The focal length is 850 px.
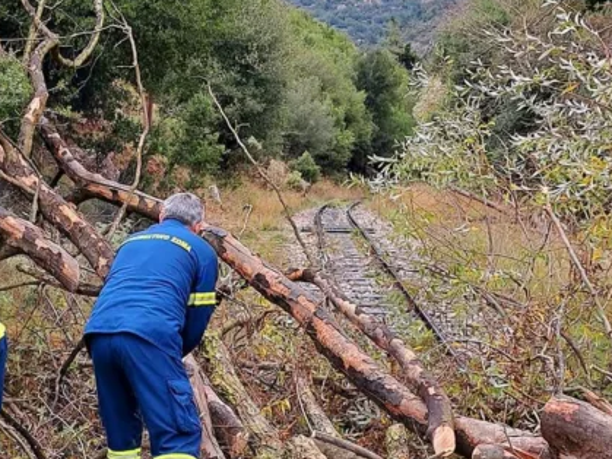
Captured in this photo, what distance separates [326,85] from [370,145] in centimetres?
559

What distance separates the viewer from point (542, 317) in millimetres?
5528

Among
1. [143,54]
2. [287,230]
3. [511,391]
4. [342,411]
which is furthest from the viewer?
[287,230]

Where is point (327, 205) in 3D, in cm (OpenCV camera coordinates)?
(57, -65, 2325)

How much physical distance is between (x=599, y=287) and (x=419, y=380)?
1739 mm

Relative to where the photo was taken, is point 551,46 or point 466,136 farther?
point 466,136

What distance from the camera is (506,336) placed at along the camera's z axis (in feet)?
18.8

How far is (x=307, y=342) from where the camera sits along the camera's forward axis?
6.25 m

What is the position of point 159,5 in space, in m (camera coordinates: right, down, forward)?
(-2.18, -3.35, 12.58)

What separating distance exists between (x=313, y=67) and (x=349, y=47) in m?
21.5

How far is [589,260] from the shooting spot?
595 centimetres

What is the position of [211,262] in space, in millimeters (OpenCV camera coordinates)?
(-516, 179, 4590)

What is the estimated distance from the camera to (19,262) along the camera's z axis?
309 inches

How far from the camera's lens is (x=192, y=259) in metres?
4.48

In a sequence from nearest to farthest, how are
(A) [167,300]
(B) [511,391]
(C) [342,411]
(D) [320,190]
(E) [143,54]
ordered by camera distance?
(A) [167,300]
(B) [511,391]
(C) [342,411]
(E) [143,54]
(D) [320,190]

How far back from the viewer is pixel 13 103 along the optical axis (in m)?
6.99

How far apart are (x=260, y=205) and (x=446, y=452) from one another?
17.4m

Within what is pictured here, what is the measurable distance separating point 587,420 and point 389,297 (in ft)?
14.2

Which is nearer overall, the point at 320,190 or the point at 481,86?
the point at 481,86

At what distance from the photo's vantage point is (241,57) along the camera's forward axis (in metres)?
25.4

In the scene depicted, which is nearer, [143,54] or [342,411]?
[342,411]

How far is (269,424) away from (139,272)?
4.93 feet

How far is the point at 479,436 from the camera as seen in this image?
4474 mm
